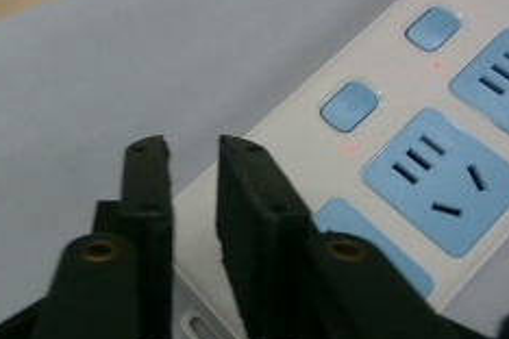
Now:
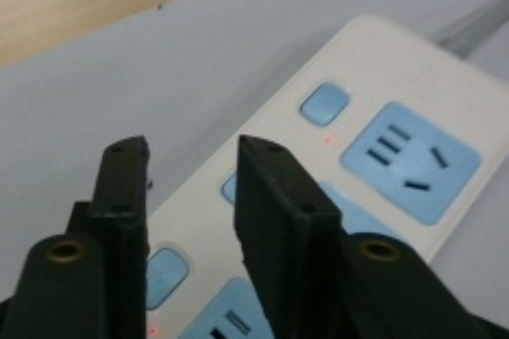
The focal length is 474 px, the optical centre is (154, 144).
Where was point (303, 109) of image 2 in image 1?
[408, 34]
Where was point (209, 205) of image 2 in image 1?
[308, 127]
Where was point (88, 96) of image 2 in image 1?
[170, 20]
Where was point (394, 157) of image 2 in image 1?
out of view
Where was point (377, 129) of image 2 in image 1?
[491, 56]
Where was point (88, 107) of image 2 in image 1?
[170, 31]
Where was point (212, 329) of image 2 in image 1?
hidden
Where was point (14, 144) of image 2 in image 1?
[95, 66]
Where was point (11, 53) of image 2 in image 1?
out of view
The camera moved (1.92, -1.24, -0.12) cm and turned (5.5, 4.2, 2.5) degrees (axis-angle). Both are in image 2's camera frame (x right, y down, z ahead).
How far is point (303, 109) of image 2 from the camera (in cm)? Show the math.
Same point in image 1: (408, 34)
Lens distortion: small
Without the rotation = (408, 34) rotated by (-5.5, -4.2, -2.5) degrees = (357, 74)
Shift in x = 357 - 303 = 54 px
Pixels from centre = 357 - 154 = 203 px
Depth = (focal length × move right - pixels from centre × move ahead) / shift = (474 × 1.92 - 203 × (-0.12)) / 54 = (910.08 - (-24.36)) / 54 = 934.44 / 54 = 17.3 cm
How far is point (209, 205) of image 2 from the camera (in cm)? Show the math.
Same point in image 1: (308, 127)
Lens distortion: small
Without the rotation = (308, 127) rotated by (-5.5, -4.2, -2.5) degrees = (271, 167)
Shift in x = 271 - 209 = 62 px
Pixels from centre = 271 - 154 = 117 px
Depth = (focal length × move right - pixels from centre × move ahead) / shift = (474 × 1.92 - 117 × (-0.12)) / 62 = (910.08 - (-14.04)) / 62 = 924.12 / 62 = 14.9 cm
